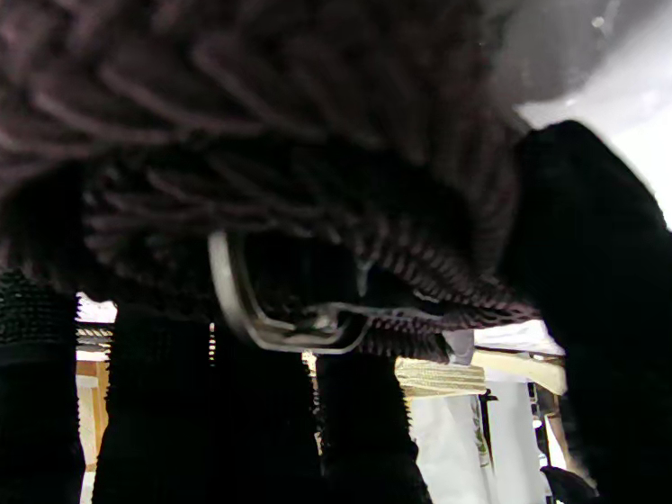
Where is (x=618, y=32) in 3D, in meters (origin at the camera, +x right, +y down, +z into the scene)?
(0.044, -0.034, 0.085)

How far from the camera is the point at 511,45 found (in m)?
0.085

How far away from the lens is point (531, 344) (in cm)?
44.3

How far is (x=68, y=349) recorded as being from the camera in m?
0.098

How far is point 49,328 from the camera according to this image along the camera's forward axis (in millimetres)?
95

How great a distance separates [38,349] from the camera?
0.306 ft

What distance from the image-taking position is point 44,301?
0.095 metres

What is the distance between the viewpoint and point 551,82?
0.315 feet

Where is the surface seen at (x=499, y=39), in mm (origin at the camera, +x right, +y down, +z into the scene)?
(25, -34, 83)

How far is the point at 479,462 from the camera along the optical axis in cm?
134.8

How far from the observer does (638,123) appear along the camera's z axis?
113 mm
